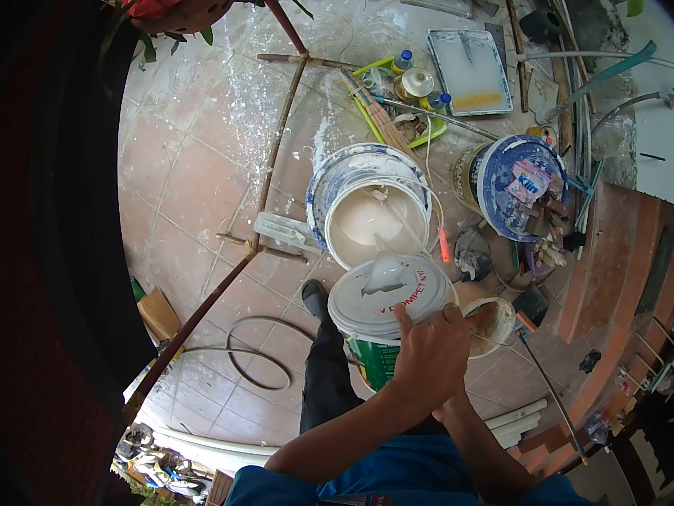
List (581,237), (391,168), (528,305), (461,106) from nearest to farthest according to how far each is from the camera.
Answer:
(391,168) < (461,106) < (581,237) < (528,305)

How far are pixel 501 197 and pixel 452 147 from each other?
383 millimetres

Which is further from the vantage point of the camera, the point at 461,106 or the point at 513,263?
the point at 513,263

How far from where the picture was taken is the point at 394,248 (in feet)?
1.955

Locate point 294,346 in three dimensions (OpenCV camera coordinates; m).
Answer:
(-0.217, 0.466, 1.232)

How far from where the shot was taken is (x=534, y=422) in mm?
1320

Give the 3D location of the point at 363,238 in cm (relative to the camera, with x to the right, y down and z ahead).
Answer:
(6.2, -3.4, 61.1)

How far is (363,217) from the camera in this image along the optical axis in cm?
60.6

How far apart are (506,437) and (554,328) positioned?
4.493ft

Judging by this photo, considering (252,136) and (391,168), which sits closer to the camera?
(391,168)

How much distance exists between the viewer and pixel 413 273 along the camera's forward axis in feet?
1.232

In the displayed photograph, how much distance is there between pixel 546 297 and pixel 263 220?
4.666 ft

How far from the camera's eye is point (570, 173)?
813 mm

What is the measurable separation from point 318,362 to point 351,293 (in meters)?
0.396

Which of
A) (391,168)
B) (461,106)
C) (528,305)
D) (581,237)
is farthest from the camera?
(528,305)

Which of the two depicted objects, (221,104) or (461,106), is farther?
(221,104)

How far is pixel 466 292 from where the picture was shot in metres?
0.916

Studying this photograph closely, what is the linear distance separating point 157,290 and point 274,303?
2.269 feet

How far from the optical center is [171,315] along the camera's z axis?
117.3cm

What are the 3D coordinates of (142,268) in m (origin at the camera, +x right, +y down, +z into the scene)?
(-1.080, 0.076, 1.130)

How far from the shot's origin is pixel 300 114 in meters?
0.861

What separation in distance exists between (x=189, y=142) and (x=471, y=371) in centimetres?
187.7

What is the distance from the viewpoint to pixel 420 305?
31.7 cm
